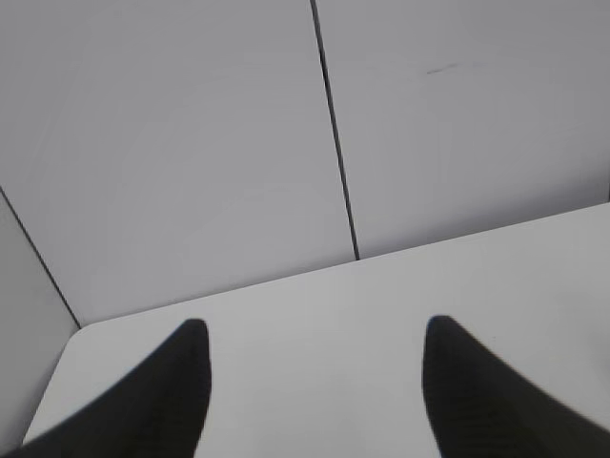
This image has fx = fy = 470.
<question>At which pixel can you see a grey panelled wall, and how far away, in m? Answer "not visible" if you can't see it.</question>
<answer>191,144, 0.521 meters</answer>
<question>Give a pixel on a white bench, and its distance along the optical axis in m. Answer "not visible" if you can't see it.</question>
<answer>315,402, 0.431 meters</answer>
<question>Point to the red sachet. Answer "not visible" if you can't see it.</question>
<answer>not visible</answer>
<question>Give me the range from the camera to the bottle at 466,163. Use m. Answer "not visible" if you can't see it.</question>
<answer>not visible</answer>
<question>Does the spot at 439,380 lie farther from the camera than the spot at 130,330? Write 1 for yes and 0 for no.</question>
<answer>0</answer>
